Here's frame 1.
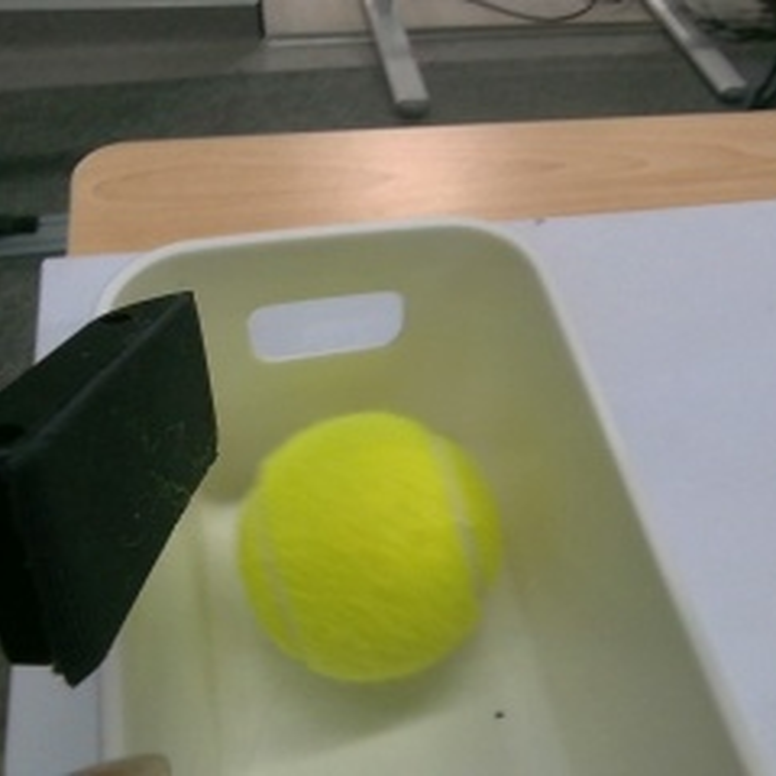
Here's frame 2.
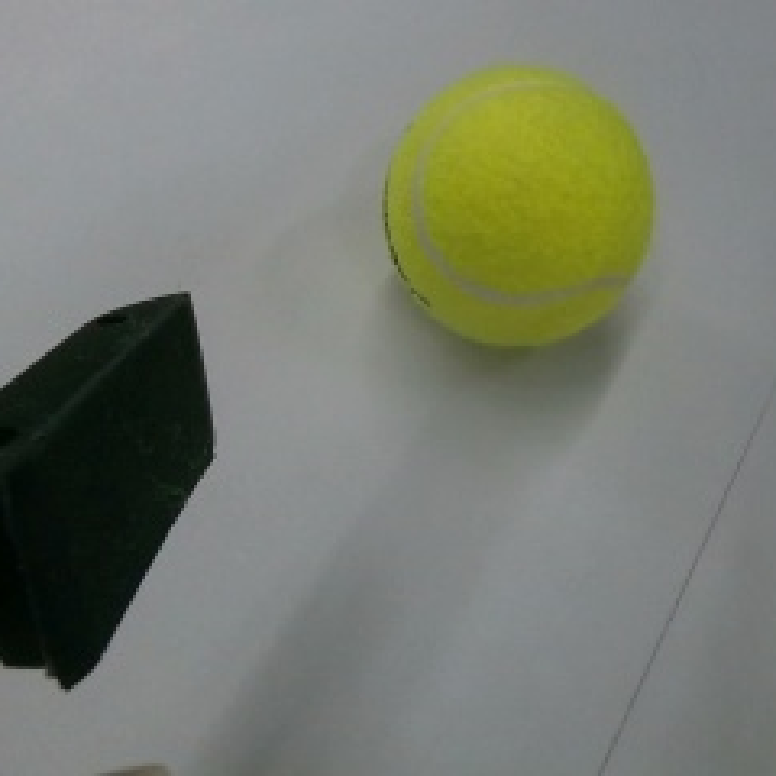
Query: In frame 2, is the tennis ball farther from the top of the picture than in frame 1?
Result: no
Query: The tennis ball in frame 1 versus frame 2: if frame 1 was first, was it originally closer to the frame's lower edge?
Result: yes
